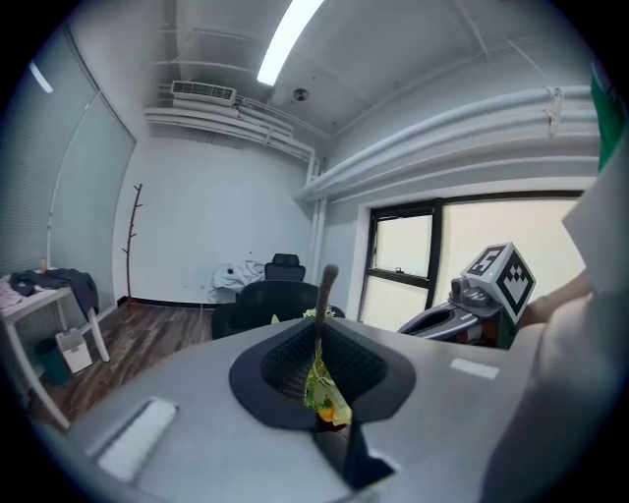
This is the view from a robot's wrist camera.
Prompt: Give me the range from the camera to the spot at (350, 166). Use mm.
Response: Roughly 1381 millimetres.

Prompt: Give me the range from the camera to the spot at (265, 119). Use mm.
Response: Roughly 1741 millimetres.

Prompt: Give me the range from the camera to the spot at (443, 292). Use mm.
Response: Roughly 1223 millimetres.

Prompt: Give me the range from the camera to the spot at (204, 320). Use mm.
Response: Roughly 1571 millimetres.

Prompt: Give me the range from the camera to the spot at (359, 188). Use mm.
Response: Roughly 1942 millimetres.

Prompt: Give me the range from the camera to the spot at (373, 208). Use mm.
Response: Roughly 2017 millimetres.

